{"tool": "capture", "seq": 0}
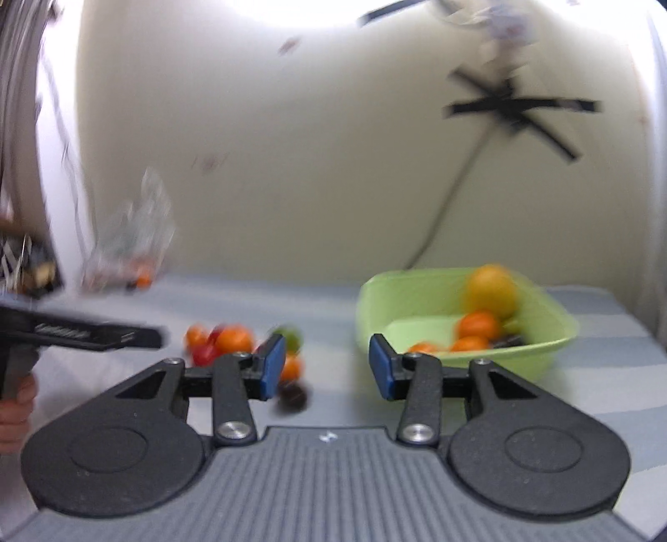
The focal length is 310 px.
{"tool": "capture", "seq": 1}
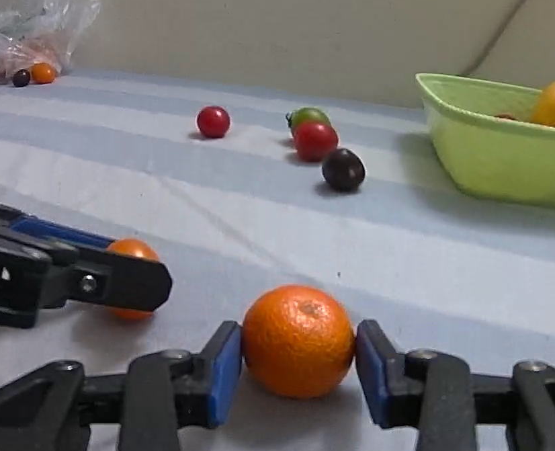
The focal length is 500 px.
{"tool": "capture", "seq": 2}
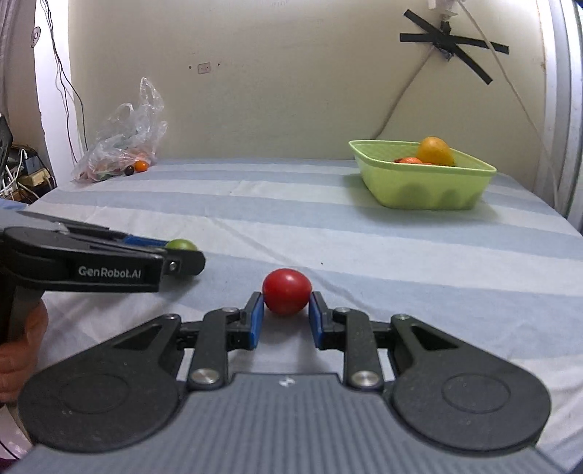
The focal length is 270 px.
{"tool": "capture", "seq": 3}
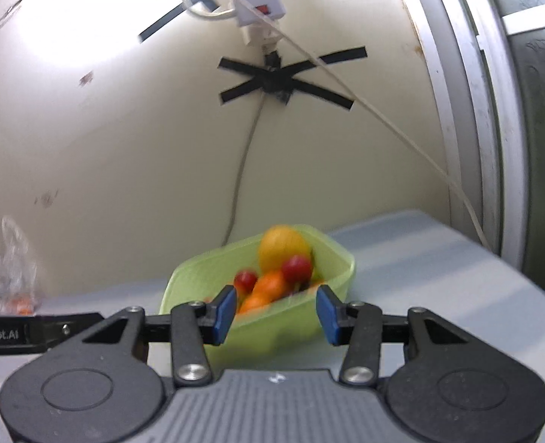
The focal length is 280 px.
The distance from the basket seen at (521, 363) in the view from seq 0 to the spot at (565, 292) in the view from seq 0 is 25 centimetres.
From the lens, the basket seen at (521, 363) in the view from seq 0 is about 18 centimetres away.
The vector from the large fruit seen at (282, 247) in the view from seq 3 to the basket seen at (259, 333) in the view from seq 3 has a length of 11 centimetres.
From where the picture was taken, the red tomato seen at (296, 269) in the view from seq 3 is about 26 centimetres away.
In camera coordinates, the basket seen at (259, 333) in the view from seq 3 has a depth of 20 centimetres.
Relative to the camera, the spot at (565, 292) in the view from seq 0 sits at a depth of 34 centimetres.
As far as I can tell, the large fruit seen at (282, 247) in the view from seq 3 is 29 centimetres from the camera.
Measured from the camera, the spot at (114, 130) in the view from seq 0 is 59 centimetres away.
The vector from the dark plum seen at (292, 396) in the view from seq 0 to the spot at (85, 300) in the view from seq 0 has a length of 55 centimetres.
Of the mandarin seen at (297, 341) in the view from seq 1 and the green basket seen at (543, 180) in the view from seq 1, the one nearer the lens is the mandarin.
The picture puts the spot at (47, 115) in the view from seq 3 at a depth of 38 centimetres.
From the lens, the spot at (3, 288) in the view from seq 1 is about 11 centimetres away.
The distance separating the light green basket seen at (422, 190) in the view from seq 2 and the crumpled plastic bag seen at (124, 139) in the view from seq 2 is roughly 63 centimetres.
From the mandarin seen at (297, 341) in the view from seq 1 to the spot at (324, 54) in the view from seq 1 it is 47 centimetres.
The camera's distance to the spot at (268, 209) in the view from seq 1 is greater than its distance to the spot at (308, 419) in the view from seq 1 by 12 centimetres.
